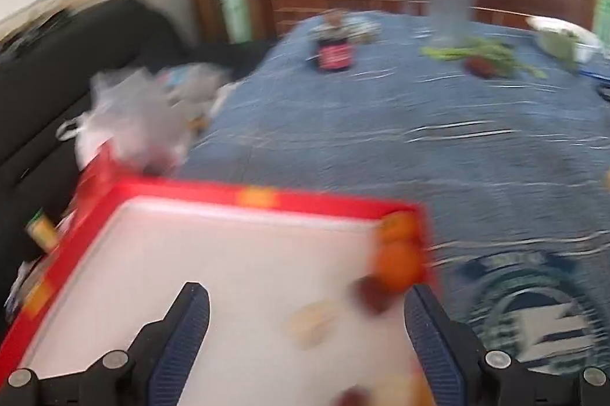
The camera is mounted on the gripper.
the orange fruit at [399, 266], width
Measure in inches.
1.2
